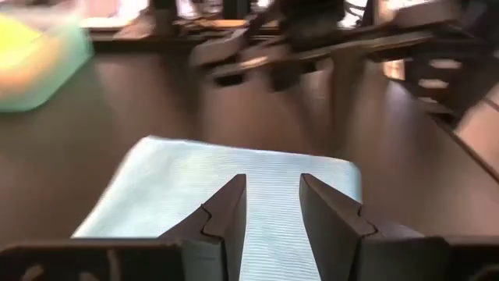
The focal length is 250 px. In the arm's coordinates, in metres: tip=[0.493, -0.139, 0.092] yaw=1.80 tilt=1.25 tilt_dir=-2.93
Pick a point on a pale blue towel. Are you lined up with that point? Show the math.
Pale blue towel: at (174, 172)
Going straight down, the gripper lands at: (259, 280)
Error right in the image ≈ -0.078 m
Error up in the image ≈ 0.092 m
Image right, in the arm's axes = (cos(yaw), sin(yaw)) = (cos(1.80), sin(1.80)) = (-0.227, 0.974)
Image up, in the arm's axes = (-sin(yaw), cos(yaw)) = (-0.974, -0.227)
Move = error right × image right + error up × image up = -0.078 × (-0.227, 0.974) + 0.092 × (-0.974, -0.227) = (-0.072, -0.097) m
Target = tip + move = (0.493, -0.139) + (-0.072, -0.097) = (0.421, -0.236) m
Distance to move = √((-0.072)² + (-0.097)²) = 0.121 m
Lined up (within 0.02 m)? 0.121 ≥ 0.02, so no
